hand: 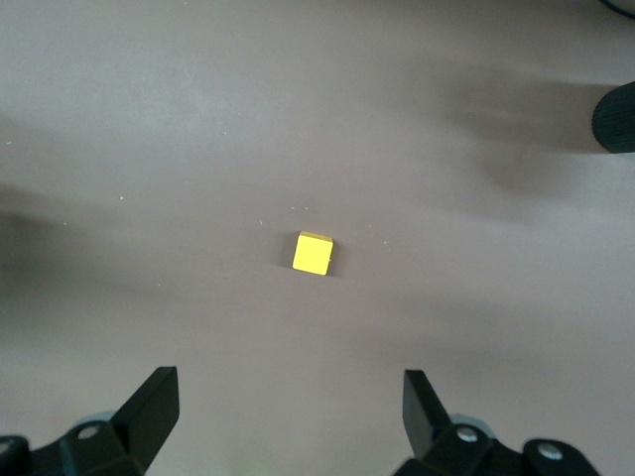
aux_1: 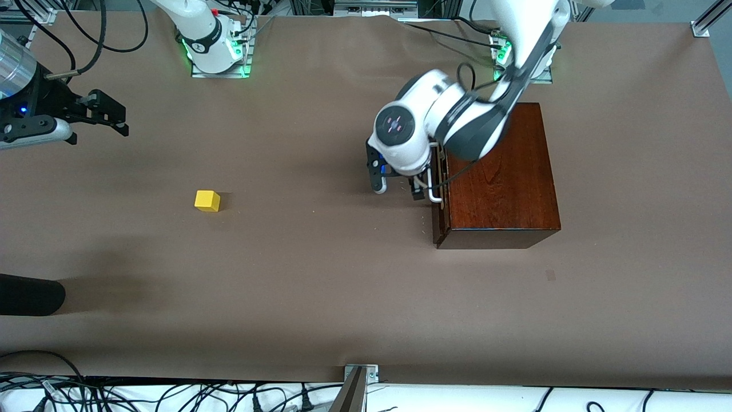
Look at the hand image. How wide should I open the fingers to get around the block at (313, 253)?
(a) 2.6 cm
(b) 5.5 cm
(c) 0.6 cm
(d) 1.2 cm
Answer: b
